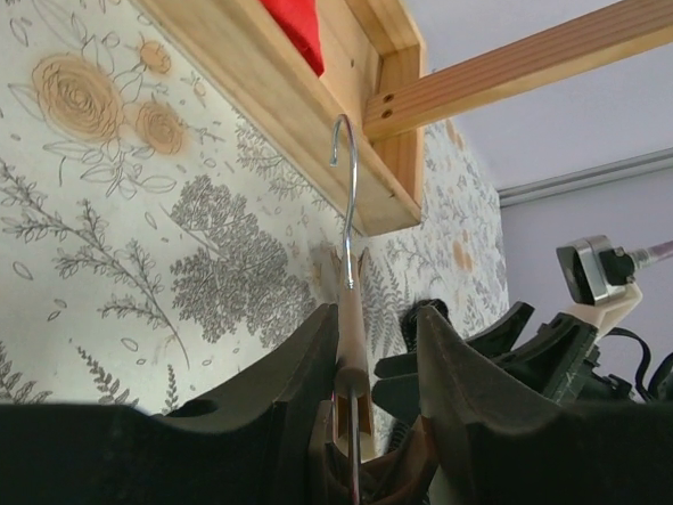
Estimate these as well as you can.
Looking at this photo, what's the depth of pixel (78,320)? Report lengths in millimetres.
~207 mm.
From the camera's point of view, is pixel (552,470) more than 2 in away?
No.
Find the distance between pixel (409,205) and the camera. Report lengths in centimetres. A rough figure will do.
~38 cm.
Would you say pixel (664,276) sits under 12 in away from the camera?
No.
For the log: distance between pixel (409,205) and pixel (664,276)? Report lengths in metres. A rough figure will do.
~0.63 m.
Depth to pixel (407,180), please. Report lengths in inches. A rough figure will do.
~16 in.
